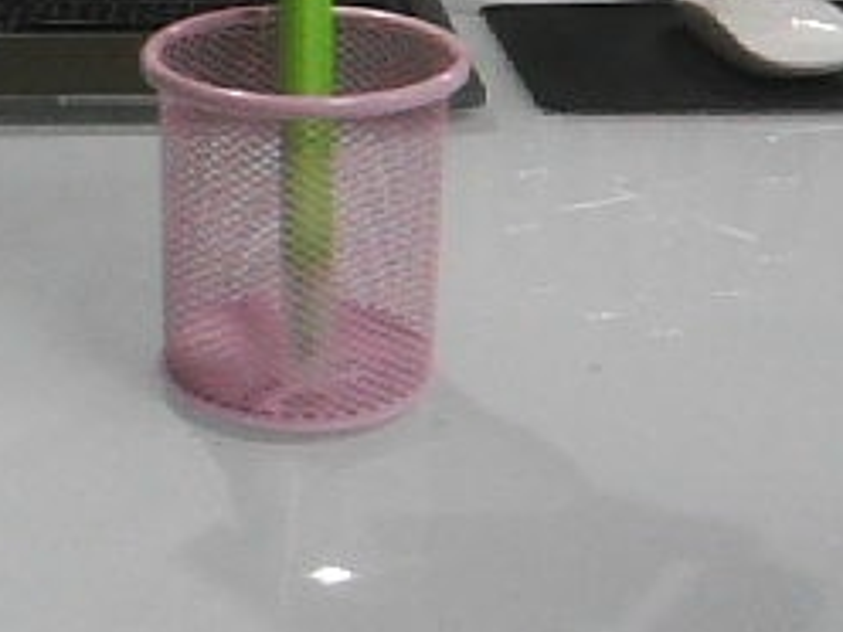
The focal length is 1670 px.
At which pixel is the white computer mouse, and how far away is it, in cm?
(786, 32), 73.1 cm
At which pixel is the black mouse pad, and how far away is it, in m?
(718, 49), 0.738 m
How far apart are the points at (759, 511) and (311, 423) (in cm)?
11.9
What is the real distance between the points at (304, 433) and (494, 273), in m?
0.134
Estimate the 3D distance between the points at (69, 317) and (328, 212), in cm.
13.4
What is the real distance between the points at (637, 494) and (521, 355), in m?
0.080
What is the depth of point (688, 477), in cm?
44.6
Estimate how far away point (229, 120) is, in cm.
42.7
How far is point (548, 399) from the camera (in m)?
0.483
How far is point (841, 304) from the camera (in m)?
0.544
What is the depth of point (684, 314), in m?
0.535
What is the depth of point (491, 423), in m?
0.473
